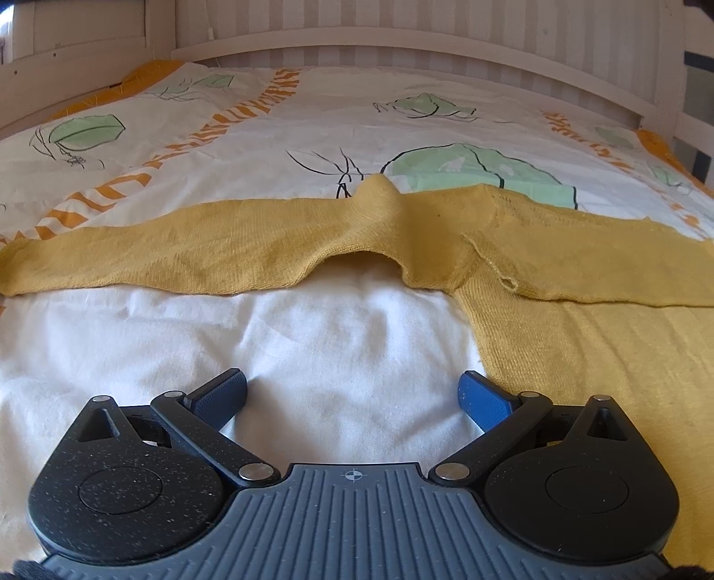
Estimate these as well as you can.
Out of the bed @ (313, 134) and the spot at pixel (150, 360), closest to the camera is the spot at pixel (150, 360).
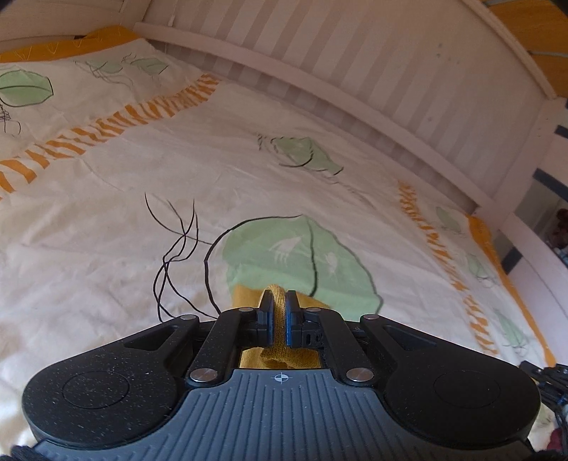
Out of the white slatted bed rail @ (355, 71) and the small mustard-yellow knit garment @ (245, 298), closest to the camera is the small mustard-yellow knit garment.
